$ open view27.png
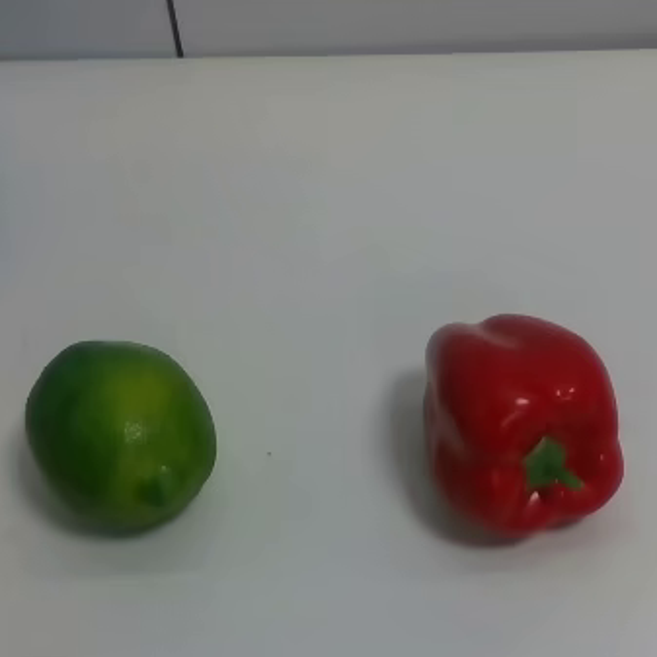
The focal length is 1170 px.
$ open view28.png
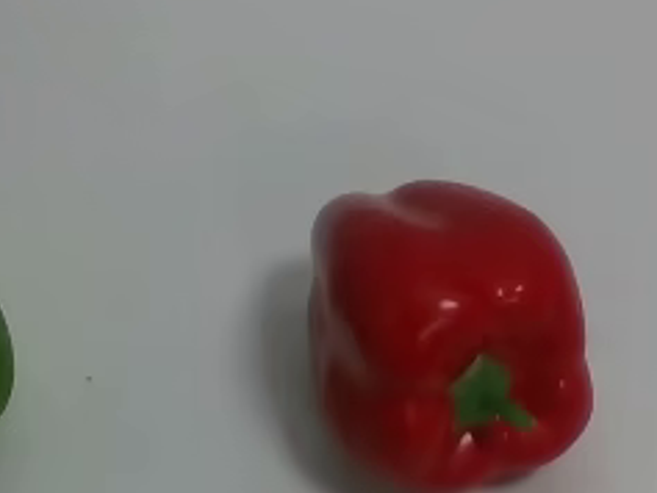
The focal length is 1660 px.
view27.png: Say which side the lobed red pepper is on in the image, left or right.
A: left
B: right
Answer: B
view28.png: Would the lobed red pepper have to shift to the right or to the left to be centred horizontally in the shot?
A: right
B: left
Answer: B
